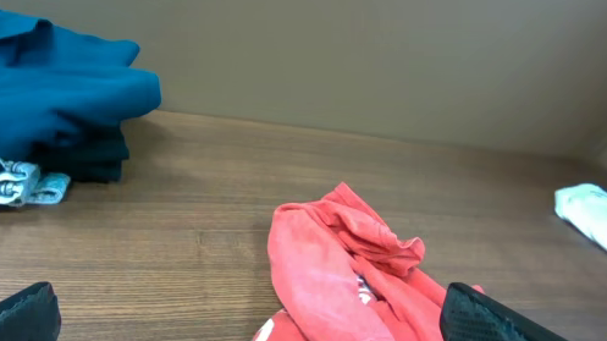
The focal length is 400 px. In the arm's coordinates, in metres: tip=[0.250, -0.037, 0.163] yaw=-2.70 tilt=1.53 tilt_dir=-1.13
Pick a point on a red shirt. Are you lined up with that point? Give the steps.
Red shirt: at (352, 333)
Going straight down, the gripper lands: below the image
Offset right in the image ≈ 0.096 m
Offset up in the image ≈ 0.106 m
Image right, in the arm's axes = (cos(yaw), sin(yaw)) = (cos(-2.70), sin(-2.70)) = (-0.904, -0.427)
Image up, in the arm's axes = (-sin(yaw), cos(yaw)) = (0.427, -0.904)
Move = offset right × image right + offset up × image up = 0.096 × (-0.904, -0.427) + 0.106 × (0.427, -0.904) = (-0.042, -0.137) m
Goal = tip + move = (0.250, -0.037) + (-0.042, -0.137) = (0.208, -0.174) m
Length of the move = √((-0.042)² + (-0.137)²) = 0.143 m
Lined up (within 0.02 m)? 0.143 ≥ 0.02, so no
